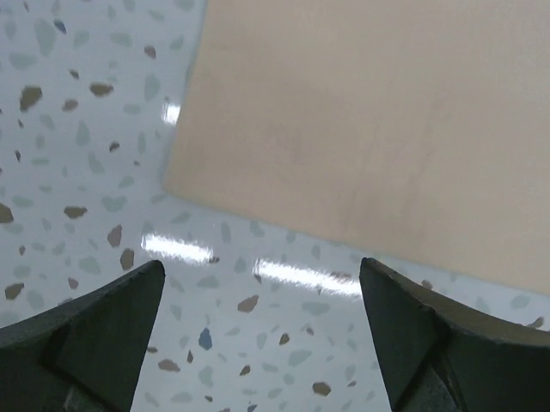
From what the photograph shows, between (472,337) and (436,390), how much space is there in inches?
0.89

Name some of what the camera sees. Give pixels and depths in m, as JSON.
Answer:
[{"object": "wrap", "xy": [370, 129], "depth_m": 0.291}]

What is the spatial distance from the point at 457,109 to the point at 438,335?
27.0 cm

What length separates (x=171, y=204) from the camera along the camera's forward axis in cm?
29.3

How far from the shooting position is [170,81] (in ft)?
0.91

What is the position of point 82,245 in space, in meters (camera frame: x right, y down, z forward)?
(-0.176, 0.032, 0.294)

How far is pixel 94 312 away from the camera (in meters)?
0.09

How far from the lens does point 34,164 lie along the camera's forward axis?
0.28 metres

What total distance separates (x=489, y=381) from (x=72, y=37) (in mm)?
341

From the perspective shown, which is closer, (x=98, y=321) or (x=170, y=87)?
(x=98, y=321)

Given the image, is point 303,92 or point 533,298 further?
point 533,298

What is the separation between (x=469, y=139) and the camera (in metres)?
0.29

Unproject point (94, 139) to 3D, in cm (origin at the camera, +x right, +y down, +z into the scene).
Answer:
(-15.7, -5.9, 28.2)

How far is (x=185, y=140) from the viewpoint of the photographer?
11.24 inches

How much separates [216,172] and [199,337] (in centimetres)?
15.5

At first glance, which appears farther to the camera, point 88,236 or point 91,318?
point 88,236

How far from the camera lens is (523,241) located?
0.31 metres

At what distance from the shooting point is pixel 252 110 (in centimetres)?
28.4
